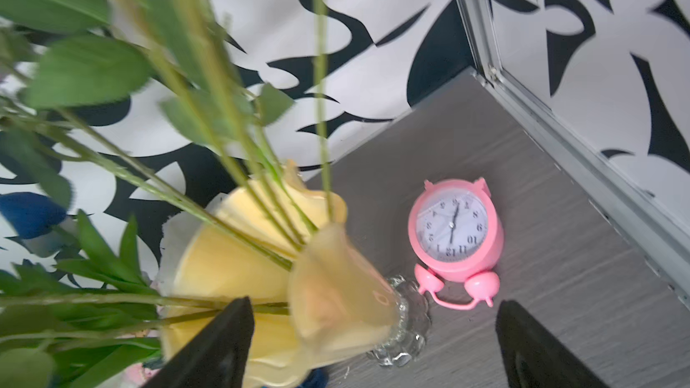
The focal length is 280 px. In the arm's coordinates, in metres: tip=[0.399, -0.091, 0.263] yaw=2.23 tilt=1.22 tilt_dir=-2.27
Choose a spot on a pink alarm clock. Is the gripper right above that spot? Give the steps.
Pink alarm clock: pixel (454, 223)
Where the gripper would land: (517, 373)
Gap right in the picture ≈ -0.029 m
Gap up in the picture ≈ 0.134 m
Picture right, in the arm's axes = (cos(yaw), sin(yaw)) = (cos(2.23), sin(2.23)) = (-0.612, 0.790)
Picture up, in the arm's axes = (-sin(yaw), cos(yaw)) = (-0.790, -0.612)
Move = gap right × picture right + gap up × picture up = -0.029 × (-0.612, 0.790) + 0.134 × (-0.790, -0.612) = (-0.088, -0.105) m
New position = tip + move = (0.399, -0.091) + (-0.088, -0.105) = (0.311, -0.196) m
Distance to move = √((-0.088)² + (-0.105)²) = 0.137 m
Lined up (within 0.02 m)? 0.137 ≥ 0.02, so no
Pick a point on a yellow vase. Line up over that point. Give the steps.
Yellow vase: pixel (212, 274)
Where the gripper would land: (517, 373)
Gap right in the picture ≈ -0.168 m
Gap up in the picture ≈ 0.046 m
Picture right, in the arm's axes = (cos(yaw), sin(yaw)) = (cos(2.23), sin(2.23)) = (-0.612, 0.790)
Picture up, in the arm's axes = (-sin(yaw), cos(yaw)) = (-0.790, -0.612)
Move = gap right × picture right + gap up × picture up = -0.168 × (-0.612, 0.790) + 0.046 × (-0.790, -0.612) = (0.066, -0.161) m
New position = tip + move = (0.399, -0.091) + (0.066, -0.161) = (0.465, -0.252) m
Distance to move = √(0.066² + (-0.161)²) = 0.174 m
Lined up to begin with (within 0.02 m)? 0.174 ≥ 0.02, so no
